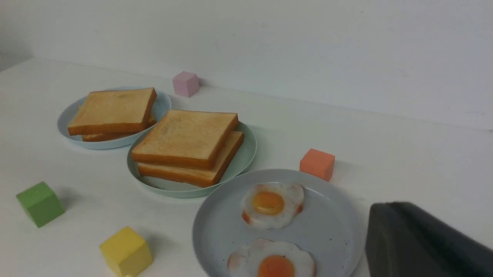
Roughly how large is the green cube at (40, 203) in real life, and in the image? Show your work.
Real span: about 4.8 cm
Endpoints: (30, 187), (51, 220)
Span in the image = sqrt((51 - 30)^2 + (220 - 187)^2) = 39 px
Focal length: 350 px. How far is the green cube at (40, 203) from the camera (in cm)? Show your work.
Depth = focal length * real span / span in the image = 350 * 4.8 / 39 = 43.1 cm
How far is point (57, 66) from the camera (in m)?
0.83
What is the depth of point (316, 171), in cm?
44.6
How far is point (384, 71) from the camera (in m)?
0.56
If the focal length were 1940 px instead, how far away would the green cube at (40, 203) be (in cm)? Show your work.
Depth = focal length * real span / span in the image = 1940 * 4.8 / 39 = 238.8 cm
